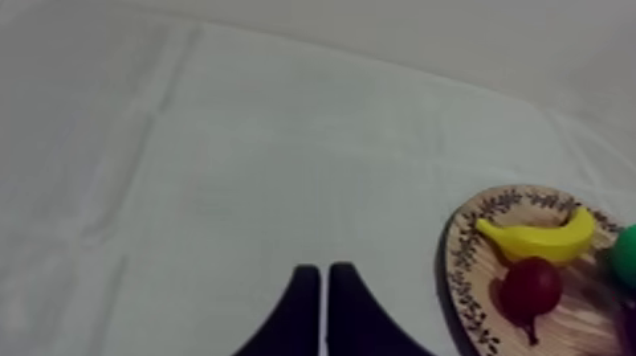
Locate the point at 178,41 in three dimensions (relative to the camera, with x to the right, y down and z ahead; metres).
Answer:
(-0.170, -0.165, 0.591)

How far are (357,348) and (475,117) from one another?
60.4 centimetres

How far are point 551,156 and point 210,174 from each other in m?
0.45

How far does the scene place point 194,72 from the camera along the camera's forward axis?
0.55 meters

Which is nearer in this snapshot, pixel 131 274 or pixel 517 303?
pixel 131 274

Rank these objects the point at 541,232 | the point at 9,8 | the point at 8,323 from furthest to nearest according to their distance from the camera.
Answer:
the point at 9,8 > the point at 541,232 > the point at 8,323

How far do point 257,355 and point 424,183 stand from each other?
439 mm

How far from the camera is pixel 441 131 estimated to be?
0.59 metres

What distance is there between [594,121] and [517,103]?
169 mm

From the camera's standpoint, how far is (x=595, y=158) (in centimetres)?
66.3

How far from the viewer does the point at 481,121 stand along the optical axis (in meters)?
0.64

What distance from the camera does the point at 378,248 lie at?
0.41 m

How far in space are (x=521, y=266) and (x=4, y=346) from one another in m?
0.37

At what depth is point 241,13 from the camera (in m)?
0.66

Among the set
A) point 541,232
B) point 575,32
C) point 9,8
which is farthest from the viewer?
point 575,32

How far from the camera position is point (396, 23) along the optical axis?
2.196 feet

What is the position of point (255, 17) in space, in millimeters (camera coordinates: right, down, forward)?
(-84, -214, 659)

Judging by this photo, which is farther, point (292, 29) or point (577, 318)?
point (292, 29)

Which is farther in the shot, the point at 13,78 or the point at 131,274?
the point at 13,78

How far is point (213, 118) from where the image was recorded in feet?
1.61

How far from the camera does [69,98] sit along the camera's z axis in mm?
453

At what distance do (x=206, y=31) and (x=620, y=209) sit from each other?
58.6 cm

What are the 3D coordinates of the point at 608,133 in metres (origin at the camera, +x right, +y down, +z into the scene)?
(0.480, -0.071, 0.746)
